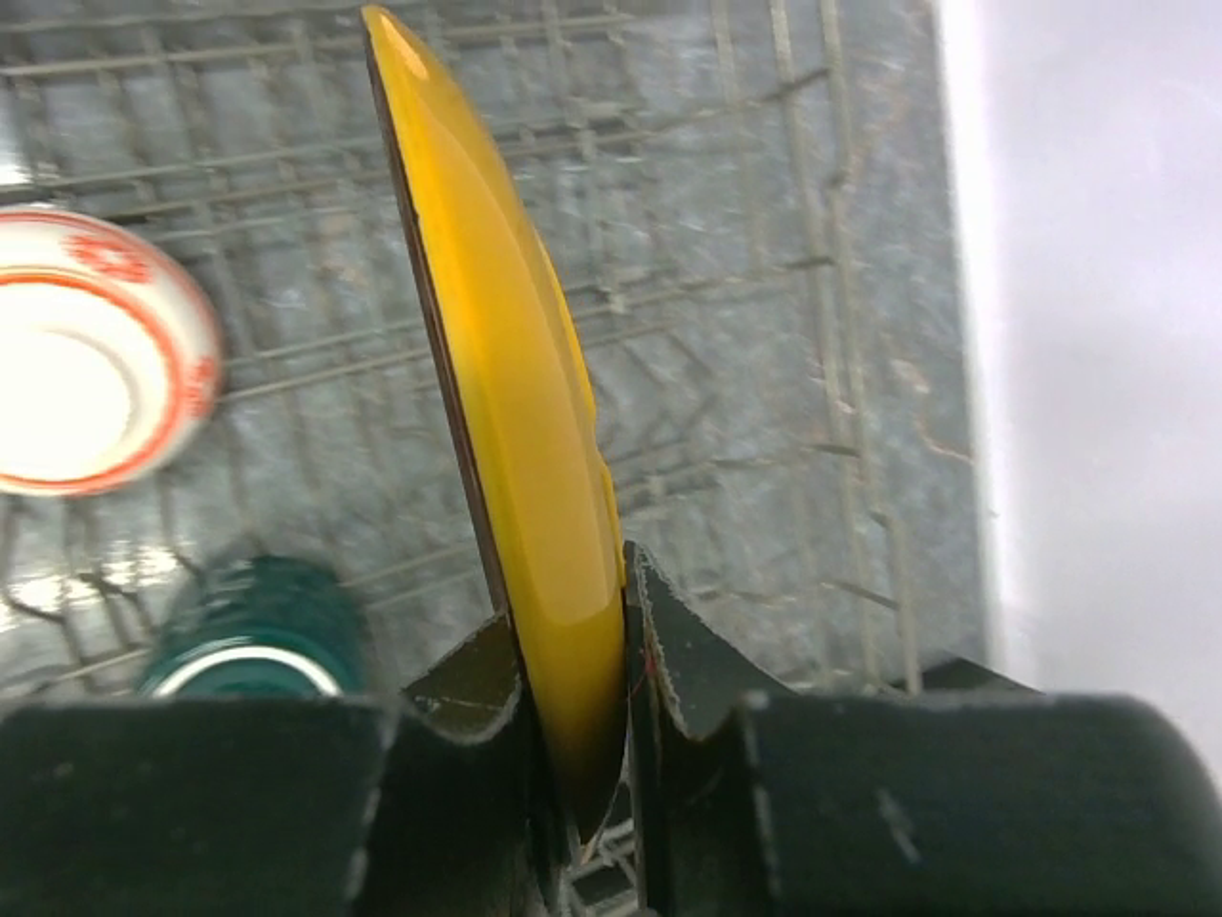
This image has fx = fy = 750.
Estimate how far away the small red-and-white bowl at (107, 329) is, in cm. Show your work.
Actual span ~ 10.0 cm
Edge pixels: (110, 224), (110, 488)
Apparent span = 488 - 224 = 264 px
Depth = focal length * actual span / apparent span = 750 * 10.0 / 264 = 28.4 cm
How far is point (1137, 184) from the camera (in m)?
0.423
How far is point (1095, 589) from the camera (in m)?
0.515
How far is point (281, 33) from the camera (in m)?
0.330
